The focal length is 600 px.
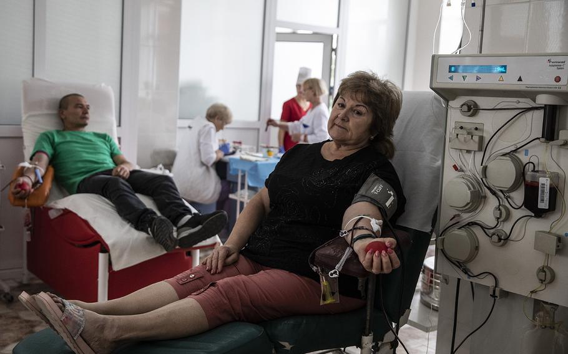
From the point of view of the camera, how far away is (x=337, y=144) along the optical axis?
1.99 meters

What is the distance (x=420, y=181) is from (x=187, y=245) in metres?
1.20

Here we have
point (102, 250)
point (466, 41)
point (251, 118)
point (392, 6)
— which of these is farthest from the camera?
point (392, 6)

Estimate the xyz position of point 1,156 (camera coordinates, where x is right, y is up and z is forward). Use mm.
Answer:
(-1605, 119, 3432)

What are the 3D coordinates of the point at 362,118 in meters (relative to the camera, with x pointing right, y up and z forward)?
(0.25, 0.19, 1.92)

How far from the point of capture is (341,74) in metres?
6.32

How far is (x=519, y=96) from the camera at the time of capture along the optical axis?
1.79 meters

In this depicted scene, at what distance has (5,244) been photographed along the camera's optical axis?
11.4ft

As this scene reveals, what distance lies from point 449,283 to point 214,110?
2.85 metres

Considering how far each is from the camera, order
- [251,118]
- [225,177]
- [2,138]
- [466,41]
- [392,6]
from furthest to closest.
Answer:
[392,6], [251,118], [225,177], [2,138], [466,41]

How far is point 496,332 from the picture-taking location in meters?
2.02

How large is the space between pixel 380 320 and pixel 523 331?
0.51m

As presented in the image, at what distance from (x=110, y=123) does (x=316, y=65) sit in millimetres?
3508

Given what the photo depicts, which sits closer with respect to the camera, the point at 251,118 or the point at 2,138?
the point at 2,138

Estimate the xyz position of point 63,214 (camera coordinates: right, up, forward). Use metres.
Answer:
(-1.06, -0.18, 2.91)

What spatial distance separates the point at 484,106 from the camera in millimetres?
1877

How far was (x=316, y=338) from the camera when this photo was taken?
1687 millimetres

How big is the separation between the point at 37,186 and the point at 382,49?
4702mm

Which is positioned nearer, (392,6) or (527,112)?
(527,112)

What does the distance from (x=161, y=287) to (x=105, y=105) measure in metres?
2.08

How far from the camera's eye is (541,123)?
1762 mm

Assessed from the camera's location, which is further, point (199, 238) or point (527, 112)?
point (199, 238)

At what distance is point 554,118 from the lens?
1.72 meters
